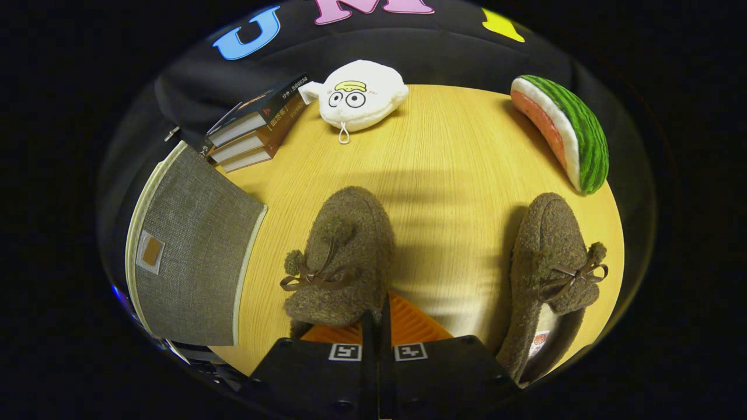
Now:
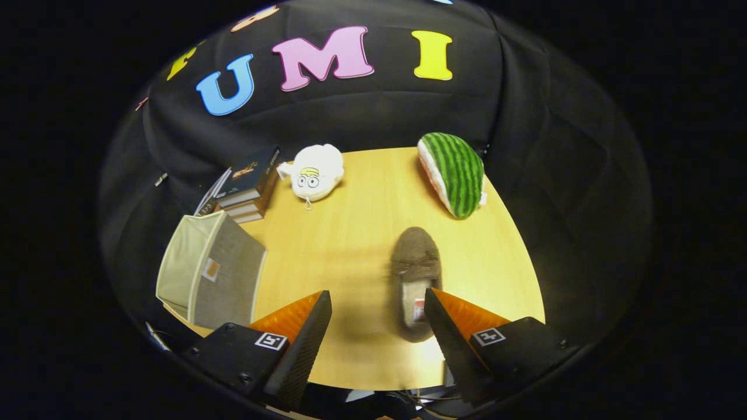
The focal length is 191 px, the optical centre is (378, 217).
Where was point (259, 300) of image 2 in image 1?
[246, 297]
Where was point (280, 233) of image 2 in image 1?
[292, 180]
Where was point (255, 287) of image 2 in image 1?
[239, 273]
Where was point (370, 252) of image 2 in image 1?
[460, 229]
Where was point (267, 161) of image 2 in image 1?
[288, 86]
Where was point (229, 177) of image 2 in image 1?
[234, 110]
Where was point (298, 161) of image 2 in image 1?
[333, 77]
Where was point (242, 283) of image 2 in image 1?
[213, 271]
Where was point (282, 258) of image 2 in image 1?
[287, 226]
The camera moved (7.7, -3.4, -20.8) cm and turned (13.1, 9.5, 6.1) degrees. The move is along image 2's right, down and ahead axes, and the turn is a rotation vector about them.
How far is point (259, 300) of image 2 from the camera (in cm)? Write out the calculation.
In image 1: (246, 297)
Lens distortion: too large to triangulate
Estimated depth: about 33.7 cm
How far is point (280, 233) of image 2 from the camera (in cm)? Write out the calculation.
In image 1: (292, 180)
Lens distortion: too large to triangulate
Estimated depth: about 46.5 cm
